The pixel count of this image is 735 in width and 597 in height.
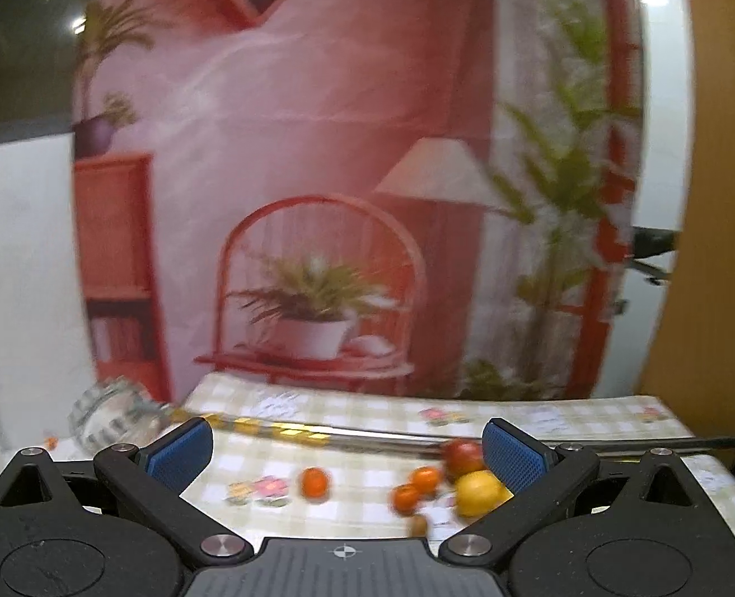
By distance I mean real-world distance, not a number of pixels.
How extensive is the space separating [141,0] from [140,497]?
92.5 centimetres

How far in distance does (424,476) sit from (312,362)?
0.445 m

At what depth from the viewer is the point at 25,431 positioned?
3.305 feet

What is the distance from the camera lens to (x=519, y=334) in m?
0.893

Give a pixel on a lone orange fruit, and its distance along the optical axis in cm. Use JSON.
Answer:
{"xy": [314, 483], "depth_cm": 46.1}

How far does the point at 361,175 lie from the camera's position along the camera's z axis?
2.492ft

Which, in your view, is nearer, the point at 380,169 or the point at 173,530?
the point at 173,530

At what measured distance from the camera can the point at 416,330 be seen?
87.6cm

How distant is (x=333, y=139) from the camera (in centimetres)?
73.3

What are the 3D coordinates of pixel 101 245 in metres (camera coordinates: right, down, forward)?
(-0.550, -0.118, 0.742)

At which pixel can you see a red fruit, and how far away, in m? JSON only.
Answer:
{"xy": [463, 456], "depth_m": 0.493}

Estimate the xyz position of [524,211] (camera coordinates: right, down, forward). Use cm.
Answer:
(32.2, -18.0, 80.6)

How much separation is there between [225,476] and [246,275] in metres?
0.427

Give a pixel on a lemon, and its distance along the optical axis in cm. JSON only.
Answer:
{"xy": [478, 495], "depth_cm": 43.7}

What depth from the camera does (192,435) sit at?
4.55 inches

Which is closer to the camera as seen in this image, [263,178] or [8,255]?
[263,178]

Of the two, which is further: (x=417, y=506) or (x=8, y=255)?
(x=8, y=255)

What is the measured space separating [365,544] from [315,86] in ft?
2.549

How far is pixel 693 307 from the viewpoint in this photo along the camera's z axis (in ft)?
2.177

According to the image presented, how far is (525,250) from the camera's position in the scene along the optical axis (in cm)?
83.4
